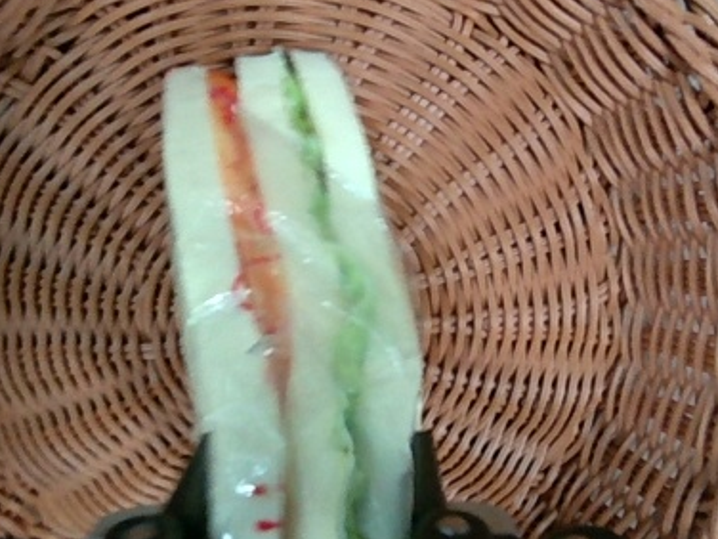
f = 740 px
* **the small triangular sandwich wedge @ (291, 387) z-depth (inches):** 6.1
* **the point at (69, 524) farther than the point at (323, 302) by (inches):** 3.7
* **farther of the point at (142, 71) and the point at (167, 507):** point at (142, 71)
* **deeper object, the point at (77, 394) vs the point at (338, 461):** point at (77, 394)
